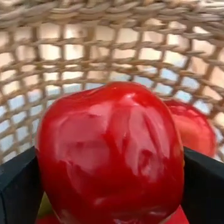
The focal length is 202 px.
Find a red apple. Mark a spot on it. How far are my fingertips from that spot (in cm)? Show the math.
Where the fingertips would meet: pixel (109, 148), depth ≈ 10.9 cm
Red apple: pixel (110, 146), depth ≈ 8.0 cm
Forward = object depth - fingertip depth = 8.0 - 10.9 = -2.9 cm
Right of the fingertips ≈ -0.3 cm
Down from the fingertips ≈ -0.6 cm
Total distance = sqrt(forward^2 + right^2 + down^2) = sqrt((-2.9)^2 + (-0.3)^2 + (-0.6)^2) = 3.0 cm
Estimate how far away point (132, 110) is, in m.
0.083
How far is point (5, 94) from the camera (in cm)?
22.9
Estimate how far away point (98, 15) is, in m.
0.166
